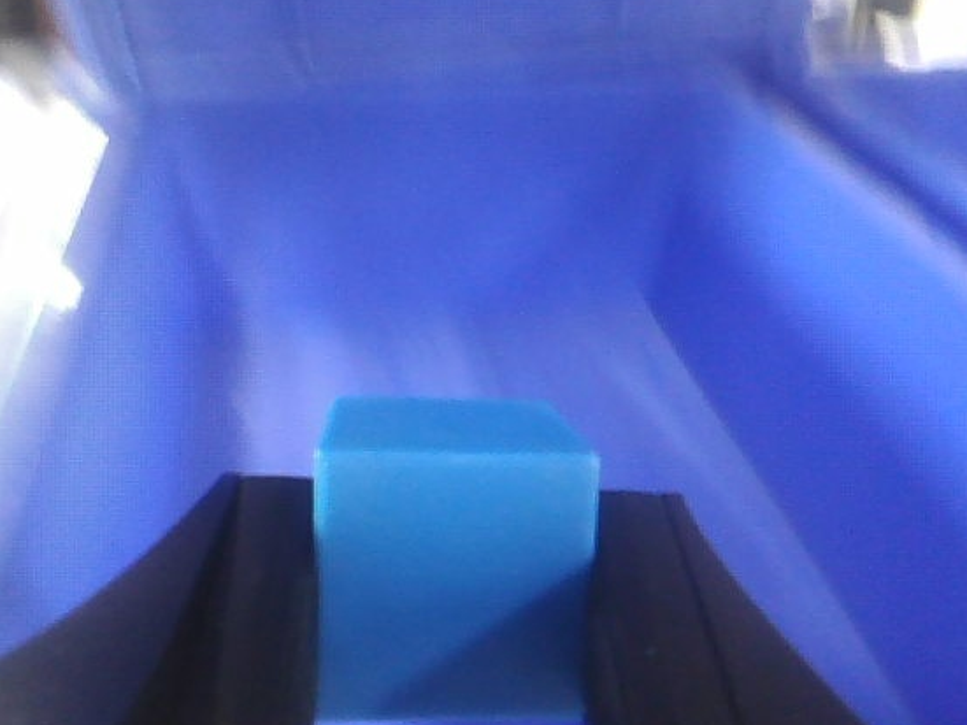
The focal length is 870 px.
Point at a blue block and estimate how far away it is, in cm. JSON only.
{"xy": [457, 504], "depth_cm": 9.8}
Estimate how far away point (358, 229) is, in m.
0.543
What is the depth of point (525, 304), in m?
0.595
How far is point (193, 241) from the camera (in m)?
0.527
